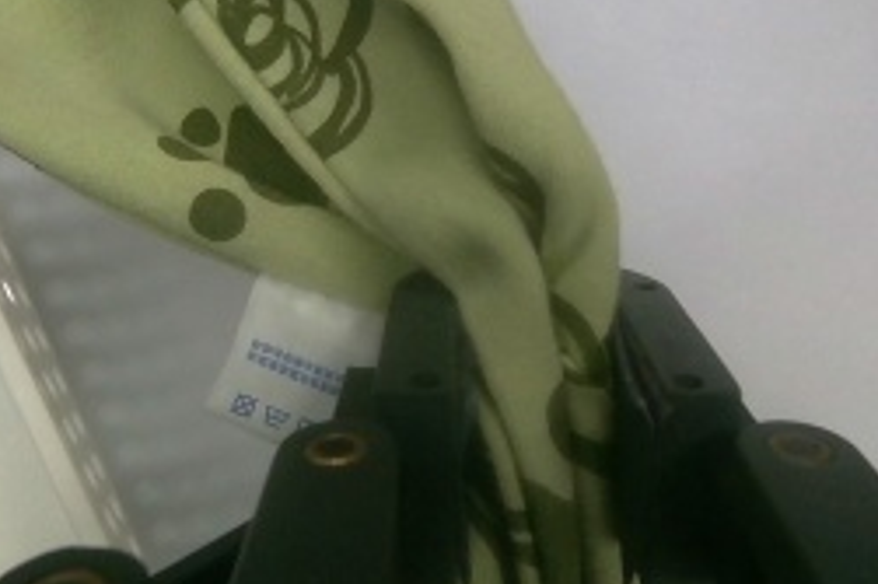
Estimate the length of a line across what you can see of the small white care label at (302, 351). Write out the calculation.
Real size ≈ 2.4 cm
Edges: (267, 442), (323, 298)
Size in pixels = √((323 − 267)² + (442 − 298)²) = 155 px
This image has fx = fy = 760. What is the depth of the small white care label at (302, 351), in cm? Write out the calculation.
Distance from the camera = focal length × real size ÷ size in pixels = 760 × 2.4 ÷ 155 = 11.8 cm
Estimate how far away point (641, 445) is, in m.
0.08
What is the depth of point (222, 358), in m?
0.25
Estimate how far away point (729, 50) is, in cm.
31.5
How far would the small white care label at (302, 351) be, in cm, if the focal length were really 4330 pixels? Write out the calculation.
Distance from the camera = focal length × real size ÷ size in pixels = 4330 × 2.4 ÷ 155 = 67.0 cm
